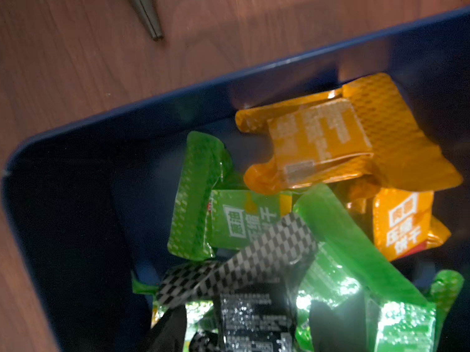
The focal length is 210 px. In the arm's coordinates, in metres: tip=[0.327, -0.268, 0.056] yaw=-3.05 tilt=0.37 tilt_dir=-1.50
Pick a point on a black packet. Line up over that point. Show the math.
Black packet: at (255, 335)
Spot straight below the gripper: (250, 307)
Error right in the image: about 0.002 m
Error up in the image: about -0.013 m
Image right, in the arm's axes = (cos(yaw), sin(yaw)) = (cos(-3.05), sin(-3.05)) = (-0.996, -0.091)
Image up, in the arm's axes = (-sin(yaw), cos(yaw)) = (0.091, -0.996)
Move = error right * image right + error up * image up = 0.002 * (-0.996, -0.091) + (-0.013) * (0.091, -0.996) = (-0.003, 0.013) m
Goal = tip + move = (0.327, -0.268) + (-0.003, 0.013) = (0.324, -0.255) m
Distance to move = sqrt((-0.003)^2 + 0.013^2) = 0.013 m
Lined up before the move (within 0.02 m)? 0.013 < 0.02, so yes
